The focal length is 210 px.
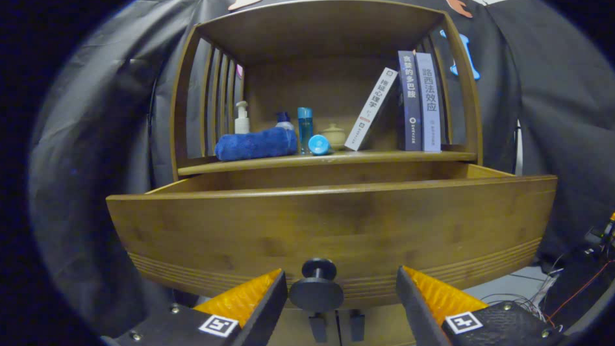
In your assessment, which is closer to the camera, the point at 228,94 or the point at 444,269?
the point at 444,269

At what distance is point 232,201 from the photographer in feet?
0.504

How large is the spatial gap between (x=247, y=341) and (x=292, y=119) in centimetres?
66.4

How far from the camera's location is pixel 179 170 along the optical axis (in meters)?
0.349

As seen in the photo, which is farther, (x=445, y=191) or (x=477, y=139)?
(x=477, y=139)

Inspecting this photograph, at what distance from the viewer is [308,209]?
0.147m

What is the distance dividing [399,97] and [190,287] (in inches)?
22.42

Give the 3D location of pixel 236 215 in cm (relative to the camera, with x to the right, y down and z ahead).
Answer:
(-5.6, 3.6, 15.5)

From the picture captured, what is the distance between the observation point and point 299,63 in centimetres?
63.2

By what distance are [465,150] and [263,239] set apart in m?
0.380

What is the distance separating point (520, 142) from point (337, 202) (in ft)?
3.811

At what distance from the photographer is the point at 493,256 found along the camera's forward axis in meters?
0.132

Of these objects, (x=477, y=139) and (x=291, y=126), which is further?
(x=291, y=126)

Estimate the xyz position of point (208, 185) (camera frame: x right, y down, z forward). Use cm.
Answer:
(-18.8, 2.3, 37.3)

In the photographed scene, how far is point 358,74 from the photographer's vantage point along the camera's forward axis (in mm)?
622

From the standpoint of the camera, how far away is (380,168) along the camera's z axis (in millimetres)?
378

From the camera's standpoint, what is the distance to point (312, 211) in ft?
0.481

